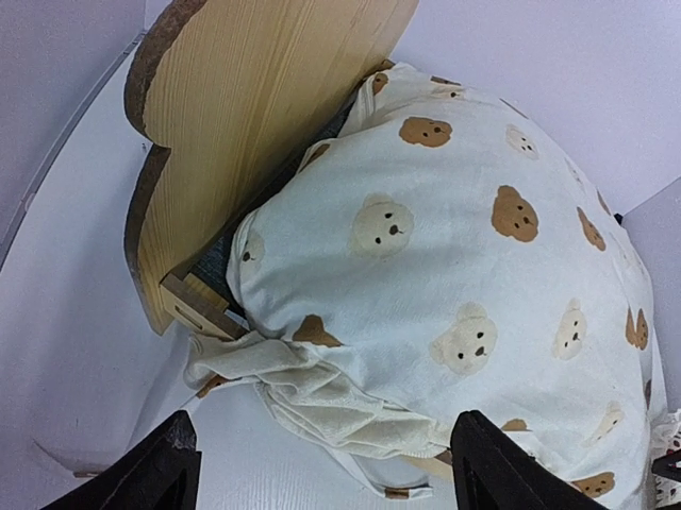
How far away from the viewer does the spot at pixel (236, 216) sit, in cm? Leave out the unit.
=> 25.5
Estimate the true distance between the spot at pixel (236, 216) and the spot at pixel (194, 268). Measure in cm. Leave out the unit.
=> 5.2
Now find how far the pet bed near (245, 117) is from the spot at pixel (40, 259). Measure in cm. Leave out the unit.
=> 25.0
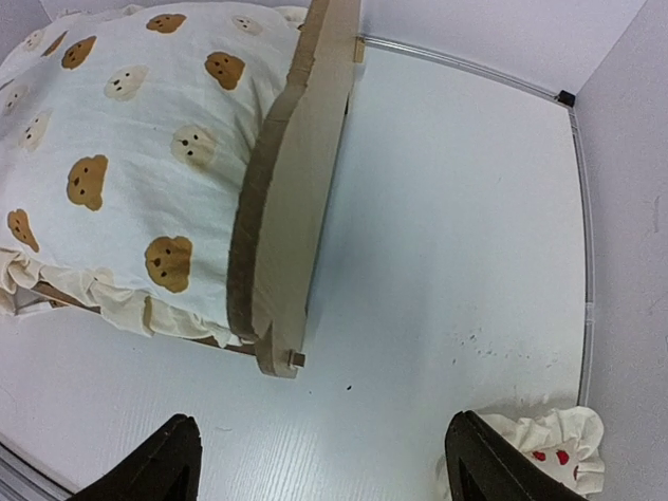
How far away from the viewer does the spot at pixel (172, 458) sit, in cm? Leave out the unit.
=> 7.1
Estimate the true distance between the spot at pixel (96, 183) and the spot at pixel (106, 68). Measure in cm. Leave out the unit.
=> 10.9
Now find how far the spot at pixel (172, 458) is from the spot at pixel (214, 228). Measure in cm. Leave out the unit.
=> 18.0
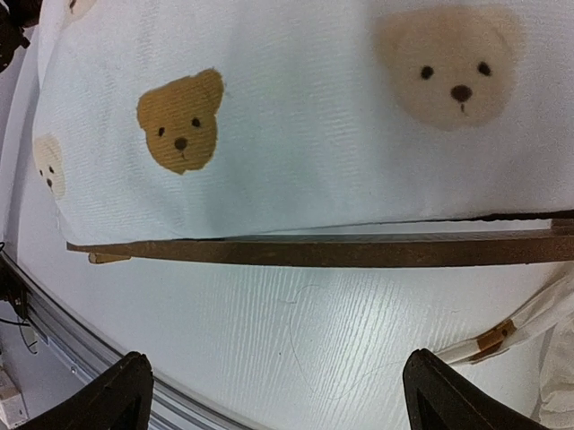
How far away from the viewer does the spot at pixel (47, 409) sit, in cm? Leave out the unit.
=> 43.0
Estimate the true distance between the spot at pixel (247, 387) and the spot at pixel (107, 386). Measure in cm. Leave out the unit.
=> 22.5
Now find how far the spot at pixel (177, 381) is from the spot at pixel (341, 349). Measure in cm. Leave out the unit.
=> 18.7
